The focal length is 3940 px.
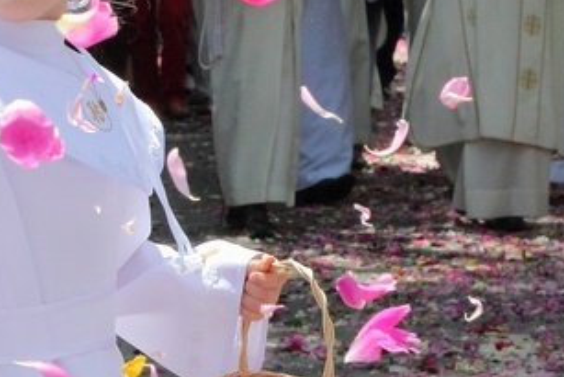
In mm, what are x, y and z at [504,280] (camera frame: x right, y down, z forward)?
(861, 356, 15296)

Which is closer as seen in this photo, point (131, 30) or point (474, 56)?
point (474, 56)

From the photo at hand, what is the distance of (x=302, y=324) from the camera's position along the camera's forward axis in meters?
14.0

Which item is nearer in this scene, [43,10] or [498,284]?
[43,10]

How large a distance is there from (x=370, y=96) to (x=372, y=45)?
0.67 m

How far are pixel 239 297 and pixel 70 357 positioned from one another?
456 millimetres

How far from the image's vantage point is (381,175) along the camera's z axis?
20401mm

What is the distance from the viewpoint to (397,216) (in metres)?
18.2

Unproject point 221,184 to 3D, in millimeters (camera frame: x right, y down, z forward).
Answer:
(-269, -16, 17497)

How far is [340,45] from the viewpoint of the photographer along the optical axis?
62.4ft

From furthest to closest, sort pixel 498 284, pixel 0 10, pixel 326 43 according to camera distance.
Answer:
pixel 326 43 > pixel 498 284 > pixel 0 10

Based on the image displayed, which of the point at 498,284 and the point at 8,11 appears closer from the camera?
the point at 8,11

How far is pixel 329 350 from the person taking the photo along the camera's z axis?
217 inches

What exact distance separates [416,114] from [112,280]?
12.4 m

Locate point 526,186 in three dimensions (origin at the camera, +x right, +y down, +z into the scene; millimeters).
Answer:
(1075, -8, 17370)

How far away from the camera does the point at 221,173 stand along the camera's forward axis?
1748 cm

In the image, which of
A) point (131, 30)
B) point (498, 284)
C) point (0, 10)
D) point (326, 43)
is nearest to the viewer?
point (0, 10)

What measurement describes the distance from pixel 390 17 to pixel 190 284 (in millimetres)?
18453

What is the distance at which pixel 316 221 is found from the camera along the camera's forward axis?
58.8 ft

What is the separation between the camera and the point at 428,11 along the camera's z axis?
17.9 m

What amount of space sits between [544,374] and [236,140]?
4929 millimetres

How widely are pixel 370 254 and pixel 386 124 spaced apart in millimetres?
7159

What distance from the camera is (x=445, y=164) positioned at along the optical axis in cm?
1889
